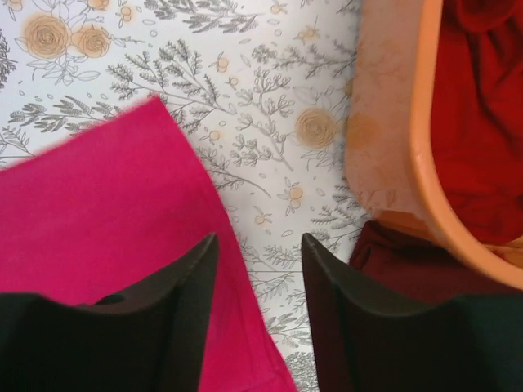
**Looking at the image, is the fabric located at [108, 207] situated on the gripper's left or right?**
To center on the fabric located at [108, 207], the arm must translate left.

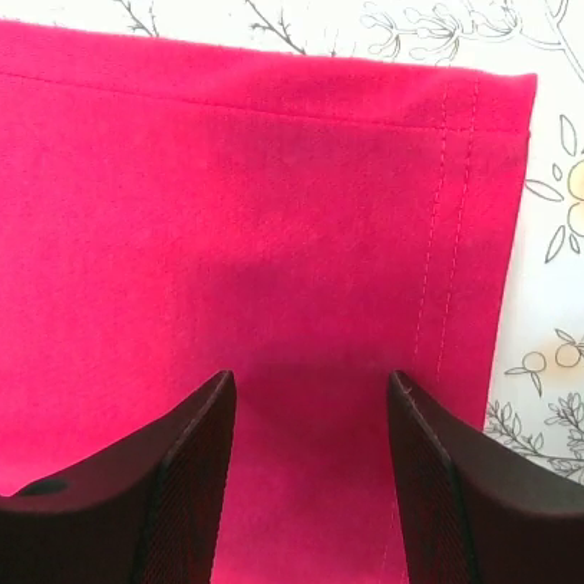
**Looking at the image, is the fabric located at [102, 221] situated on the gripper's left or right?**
To center on the fabric located at [102, 221], the arm must translate left.

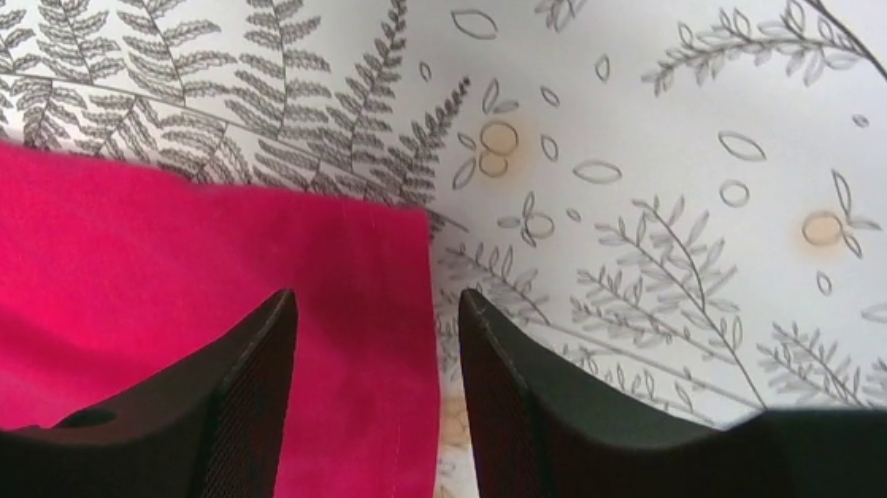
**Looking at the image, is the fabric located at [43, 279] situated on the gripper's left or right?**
To center on the fabric located at [43, 279], the arm must translate left.

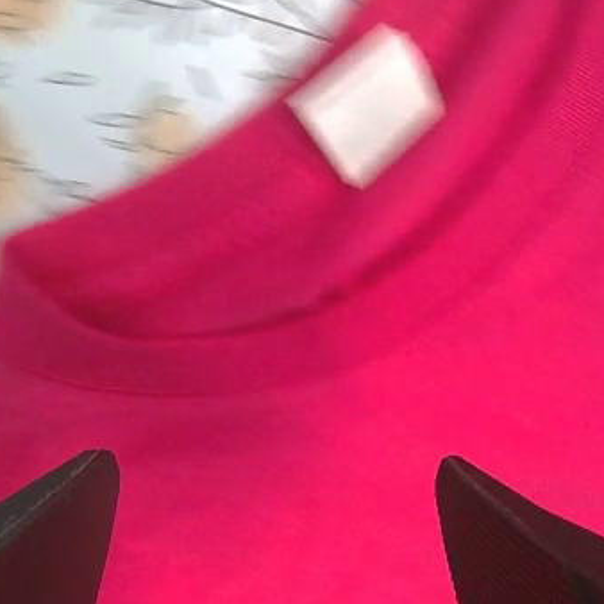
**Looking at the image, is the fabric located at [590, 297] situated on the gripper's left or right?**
To center on the fabric located at [590, 297], the arm must translate right.

